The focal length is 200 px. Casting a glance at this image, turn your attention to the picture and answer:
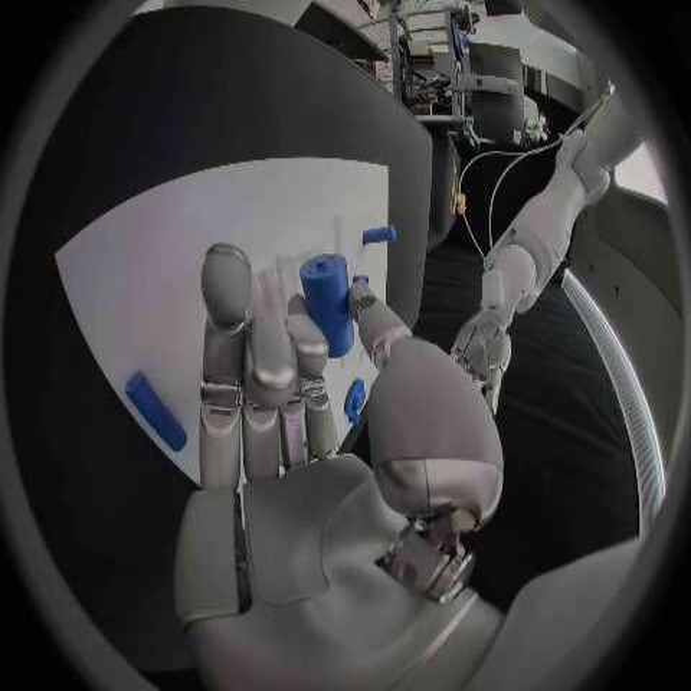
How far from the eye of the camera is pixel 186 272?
9.7cm

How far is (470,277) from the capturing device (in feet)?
5.83

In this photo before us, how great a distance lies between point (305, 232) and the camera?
17.1 cm

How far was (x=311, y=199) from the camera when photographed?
0.17 meters

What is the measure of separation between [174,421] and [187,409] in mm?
13

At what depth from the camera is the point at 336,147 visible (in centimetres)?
17.7

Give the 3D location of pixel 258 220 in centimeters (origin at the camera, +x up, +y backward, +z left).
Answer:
(7.7, -13.0, 6.3)

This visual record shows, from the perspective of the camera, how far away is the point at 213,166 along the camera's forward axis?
0.09 metres

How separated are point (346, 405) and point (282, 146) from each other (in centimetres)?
31.6

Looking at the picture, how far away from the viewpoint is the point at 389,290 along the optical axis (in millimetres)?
416

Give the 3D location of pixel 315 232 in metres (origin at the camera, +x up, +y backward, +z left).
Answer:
(0.092, -0.182, 0.025)

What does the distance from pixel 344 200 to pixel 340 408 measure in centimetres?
26.0

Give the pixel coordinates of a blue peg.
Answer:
[327,300]

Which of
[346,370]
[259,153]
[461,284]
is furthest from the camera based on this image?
[461,284]

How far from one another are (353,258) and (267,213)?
0.14m

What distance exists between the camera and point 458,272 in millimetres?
1855

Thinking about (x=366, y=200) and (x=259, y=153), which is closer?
(x=259, y=153)
